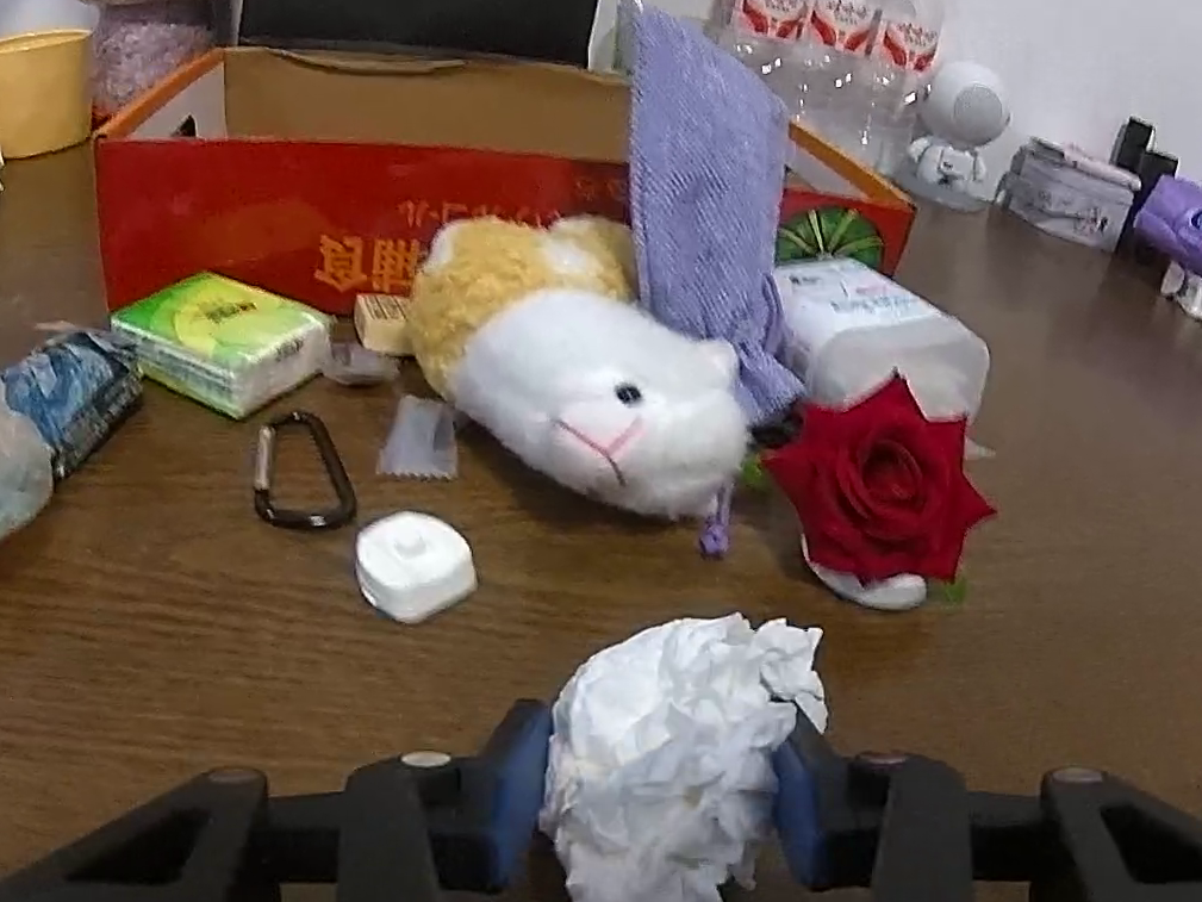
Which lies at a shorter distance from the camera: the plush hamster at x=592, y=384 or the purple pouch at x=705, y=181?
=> plush hamster
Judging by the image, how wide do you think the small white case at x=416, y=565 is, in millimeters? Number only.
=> 29
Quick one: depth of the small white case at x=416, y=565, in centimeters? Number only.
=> 20.9
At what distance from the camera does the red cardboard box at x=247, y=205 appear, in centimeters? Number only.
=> 28.5
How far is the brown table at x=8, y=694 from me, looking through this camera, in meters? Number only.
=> 0.158
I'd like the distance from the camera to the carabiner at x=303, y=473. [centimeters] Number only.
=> 24.3
